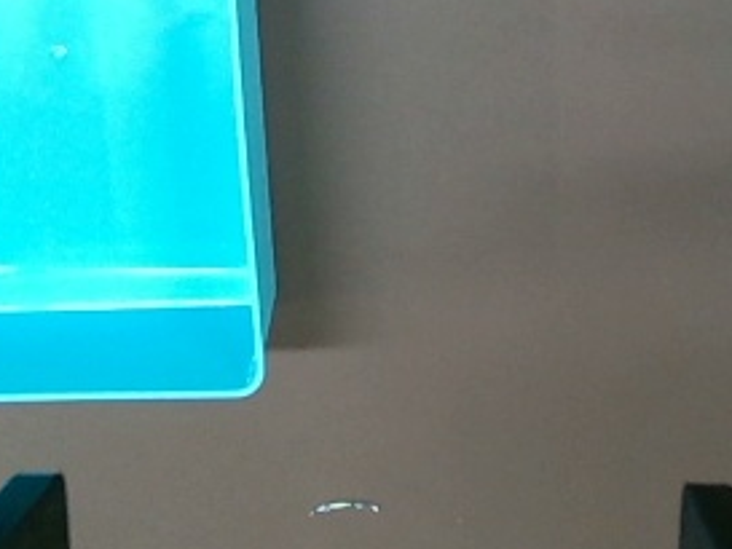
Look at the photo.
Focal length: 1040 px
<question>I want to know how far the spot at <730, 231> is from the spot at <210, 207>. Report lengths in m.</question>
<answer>My estimate is 0.299 m.</answer>
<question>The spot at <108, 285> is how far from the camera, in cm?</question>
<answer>The camera is 62.3 cm from the spot at <108, 285>.</answer>
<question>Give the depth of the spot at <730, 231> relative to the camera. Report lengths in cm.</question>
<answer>I'd estimate 58.6 cm.</answer>
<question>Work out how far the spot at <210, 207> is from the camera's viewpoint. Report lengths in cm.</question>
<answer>I'd say 60.3 cm.</answer>
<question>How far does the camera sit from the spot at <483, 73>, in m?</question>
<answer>Close to 0.566 m.</answer>
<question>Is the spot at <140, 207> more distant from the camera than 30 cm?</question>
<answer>yes</answer>
